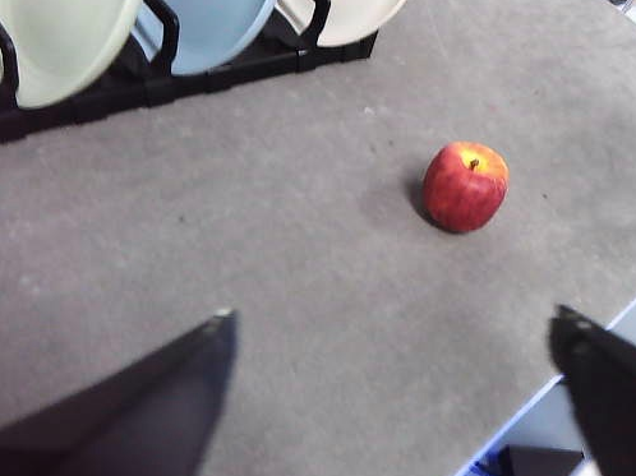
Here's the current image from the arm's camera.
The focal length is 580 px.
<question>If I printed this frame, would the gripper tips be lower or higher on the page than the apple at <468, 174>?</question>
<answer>lower</answer>
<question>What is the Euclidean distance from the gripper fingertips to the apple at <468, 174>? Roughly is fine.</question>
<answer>roughly 35 cm</answer>
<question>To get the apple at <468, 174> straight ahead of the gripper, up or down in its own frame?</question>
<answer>down</answer>
